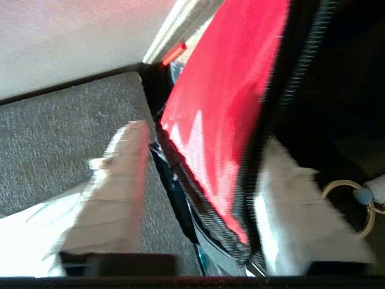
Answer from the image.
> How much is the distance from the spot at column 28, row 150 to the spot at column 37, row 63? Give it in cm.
30 cm
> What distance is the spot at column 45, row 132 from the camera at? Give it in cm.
64 cm
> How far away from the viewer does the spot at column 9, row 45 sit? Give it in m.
0.32 m
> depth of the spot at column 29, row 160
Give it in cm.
63 cm
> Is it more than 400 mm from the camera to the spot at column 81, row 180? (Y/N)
Y
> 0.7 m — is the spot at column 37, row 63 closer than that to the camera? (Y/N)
Y
